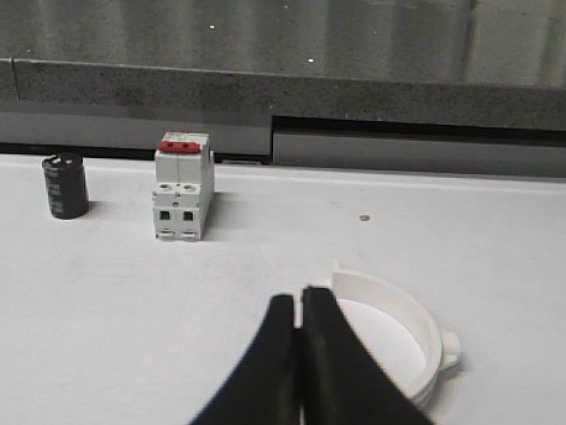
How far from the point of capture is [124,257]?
45.4 centimetres

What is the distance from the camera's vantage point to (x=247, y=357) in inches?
3.56

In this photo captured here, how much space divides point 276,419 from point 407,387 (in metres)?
0.28

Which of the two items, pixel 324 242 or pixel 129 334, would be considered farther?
pixel 324 242

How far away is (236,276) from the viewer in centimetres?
43.9

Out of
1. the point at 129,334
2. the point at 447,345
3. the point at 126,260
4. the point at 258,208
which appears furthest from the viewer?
the point at 258,208

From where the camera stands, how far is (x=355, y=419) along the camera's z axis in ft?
0.24

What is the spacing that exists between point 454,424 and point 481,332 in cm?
8.1

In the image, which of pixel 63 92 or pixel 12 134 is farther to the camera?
pixel 12 134

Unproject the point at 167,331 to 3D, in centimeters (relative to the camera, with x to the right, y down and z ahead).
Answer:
(-7.2, 7.4, 38.8)

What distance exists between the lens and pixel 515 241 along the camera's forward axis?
0.49 meters

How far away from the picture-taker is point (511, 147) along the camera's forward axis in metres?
0.58

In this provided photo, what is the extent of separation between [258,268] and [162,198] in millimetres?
89

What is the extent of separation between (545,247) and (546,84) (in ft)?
0.50

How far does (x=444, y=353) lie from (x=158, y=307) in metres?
0.18

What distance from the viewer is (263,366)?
0.09 m

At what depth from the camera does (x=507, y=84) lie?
52.7 cm

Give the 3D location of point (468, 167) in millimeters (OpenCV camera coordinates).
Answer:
(182, -44, 591)

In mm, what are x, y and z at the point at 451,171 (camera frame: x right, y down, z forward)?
(166, -41, 594)

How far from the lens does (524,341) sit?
1.278 ft

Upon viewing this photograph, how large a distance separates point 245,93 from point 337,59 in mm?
102

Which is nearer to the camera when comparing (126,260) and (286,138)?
(126,260)

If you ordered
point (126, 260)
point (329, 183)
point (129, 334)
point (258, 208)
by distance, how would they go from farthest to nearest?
point (329, 183) → point (258, 208) → point (126, 260) → point (129, 334)
